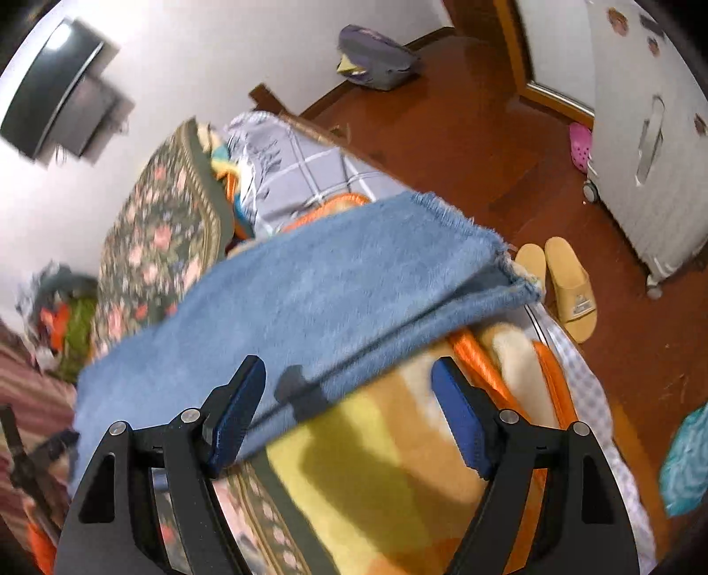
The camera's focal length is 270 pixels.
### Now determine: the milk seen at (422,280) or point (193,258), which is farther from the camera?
No milk in this image

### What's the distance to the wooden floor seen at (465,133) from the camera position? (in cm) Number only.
80.2

